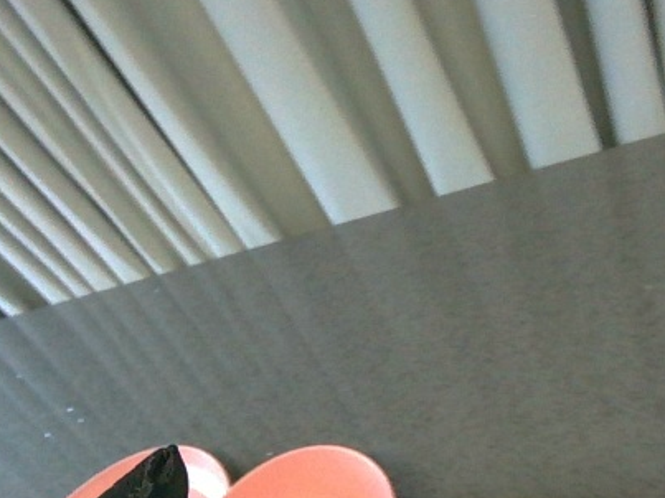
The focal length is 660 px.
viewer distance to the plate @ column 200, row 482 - 19 inches
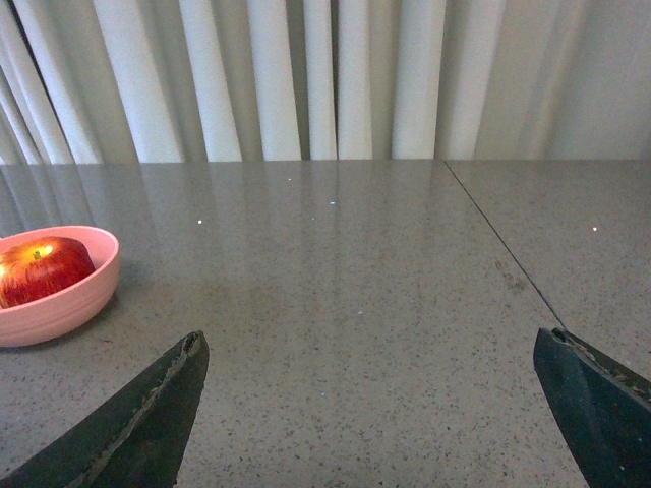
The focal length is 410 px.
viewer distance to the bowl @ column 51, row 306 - 11 inches
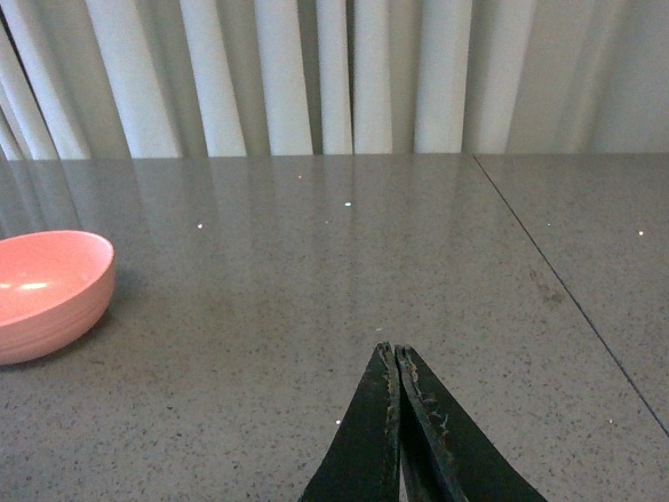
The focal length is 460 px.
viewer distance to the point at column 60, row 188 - 25 inches
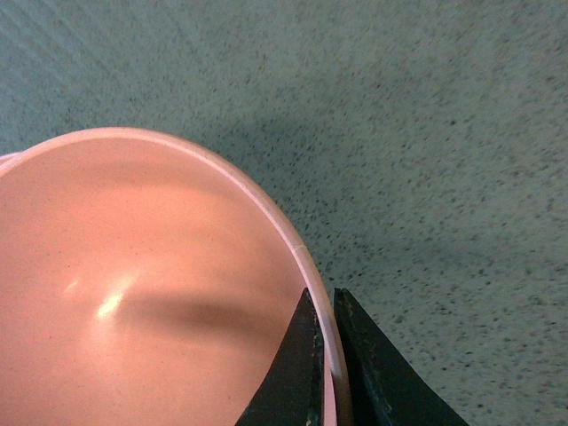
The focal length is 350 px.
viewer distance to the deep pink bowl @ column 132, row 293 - 6 inches
